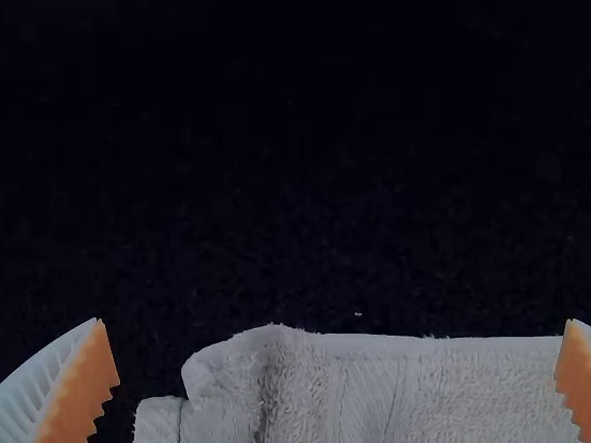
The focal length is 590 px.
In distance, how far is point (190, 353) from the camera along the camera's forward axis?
0.638 ft

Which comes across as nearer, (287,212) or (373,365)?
(373,365)

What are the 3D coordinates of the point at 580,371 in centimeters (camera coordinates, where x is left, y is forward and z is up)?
(-5.6, 10.2, -3.0)

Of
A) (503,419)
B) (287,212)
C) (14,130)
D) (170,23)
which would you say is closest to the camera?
(503,419)

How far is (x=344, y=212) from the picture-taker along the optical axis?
0.221 meters

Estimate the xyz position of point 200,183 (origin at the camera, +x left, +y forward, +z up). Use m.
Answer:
(0.038, 0.234, 0.015)

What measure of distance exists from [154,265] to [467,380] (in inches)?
4.70

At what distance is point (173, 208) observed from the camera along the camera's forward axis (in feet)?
0.750

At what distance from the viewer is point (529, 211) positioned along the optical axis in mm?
214

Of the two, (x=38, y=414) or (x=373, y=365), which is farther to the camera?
(x=373, y=365)

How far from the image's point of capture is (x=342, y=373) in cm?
16.6

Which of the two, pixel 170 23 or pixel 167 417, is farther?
pixel 170 23

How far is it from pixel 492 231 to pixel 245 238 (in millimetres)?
92

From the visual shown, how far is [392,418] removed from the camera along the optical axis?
15.7cm

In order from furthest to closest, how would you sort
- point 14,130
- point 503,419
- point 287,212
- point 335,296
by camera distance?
point 14,130 > point 287,212 > point 335,296 > point 503,419

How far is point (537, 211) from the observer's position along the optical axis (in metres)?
0.214

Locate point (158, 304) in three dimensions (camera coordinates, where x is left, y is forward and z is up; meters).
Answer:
(0.050, 0.206, -0.029)

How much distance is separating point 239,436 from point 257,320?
0.061 meters

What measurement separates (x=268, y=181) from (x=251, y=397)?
0.104 metres

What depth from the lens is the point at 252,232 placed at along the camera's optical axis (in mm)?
219

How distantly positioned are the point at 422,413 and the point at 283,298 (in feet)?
0.218

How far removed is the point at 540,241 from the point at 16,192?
0.741ft

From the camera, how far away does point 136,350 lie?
19.7 cm
